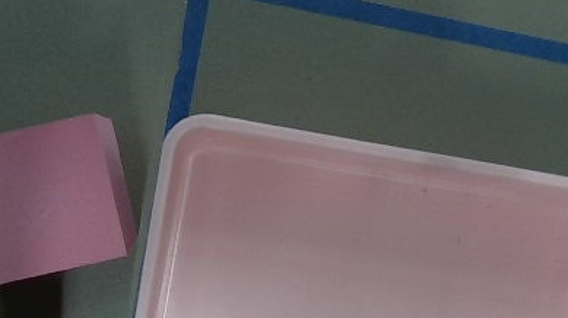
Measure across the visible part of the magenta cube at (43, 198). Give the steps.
Real span ≈ 5.8 cm
Endpoints: (28, 128), (60, 270)
Span in the image = √((60 − 28)² + (270 − 128)²) = 146 px
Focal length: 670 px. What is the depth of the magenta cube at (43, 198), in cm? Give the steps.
Distance from the camera = focal length × real span ÷ span in the image = 670 × 5.8 ÷ 146 = 26.6 cm
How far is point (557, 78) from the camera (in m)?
0.340
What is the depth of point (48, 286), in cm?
33.3
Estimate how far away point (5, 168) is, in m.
0.267
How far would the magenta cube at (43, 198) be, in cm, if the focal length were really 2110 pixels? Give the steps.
Distance from the camera = focal length × real span ÷ span in the image = 2110 × 5.8 ÷ 146 = 83.8 cm
